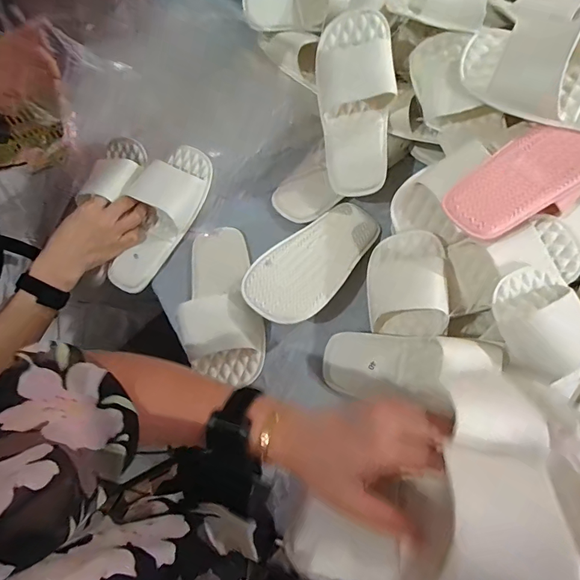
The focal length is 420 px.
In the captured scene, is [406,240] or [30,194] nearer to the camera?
[406,240]

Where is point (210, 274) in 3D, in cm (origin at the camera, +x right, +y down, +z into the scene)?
(-11.4, -2.3, 59.8)

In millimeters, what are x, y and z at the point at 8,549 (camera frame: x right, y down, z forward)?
(-146, 135, 217)

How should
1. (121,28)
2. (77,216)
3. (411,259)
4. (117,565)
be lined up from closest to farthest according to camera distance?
(117,565), (411,259), (77,216), (121,28)

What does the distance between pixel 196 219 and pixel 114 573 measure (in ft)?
1.510

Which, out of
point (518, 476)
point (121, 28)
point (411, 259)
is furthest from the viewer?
point (121, 28)

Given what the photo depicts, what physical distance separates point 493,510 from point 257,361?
0.322 meters

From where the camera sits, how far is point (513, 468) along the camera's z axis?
285 mm

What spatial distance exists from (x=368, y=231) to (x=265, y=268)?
16.7 cm

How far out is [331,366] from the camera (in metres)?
0.520

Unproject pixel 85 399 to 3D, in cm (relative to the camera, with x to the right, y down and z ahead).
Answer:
(-16.6, 8.8, 33.9)

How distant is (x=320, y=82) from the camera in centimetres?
59.4

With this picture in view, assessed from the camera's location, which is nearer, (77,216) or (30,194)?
(77,216)

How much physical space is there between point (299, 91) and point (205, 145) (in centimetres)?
16.7

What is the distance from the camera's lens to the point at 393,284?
20.03 inches

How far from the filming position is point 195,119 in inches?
25.87

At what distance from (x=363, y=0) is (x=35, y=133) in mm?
1285

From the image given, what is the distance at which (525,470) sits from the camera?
284 millimetres

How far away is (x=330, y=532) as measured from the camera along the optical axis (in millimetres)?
310

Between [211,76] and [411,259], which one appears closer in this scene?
[411,259]

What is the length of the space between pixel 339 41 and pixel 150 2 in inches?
16.03

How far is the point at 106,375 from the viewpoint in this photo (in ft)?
1.143

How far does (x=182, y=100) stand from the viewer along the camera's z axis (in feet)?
2.146
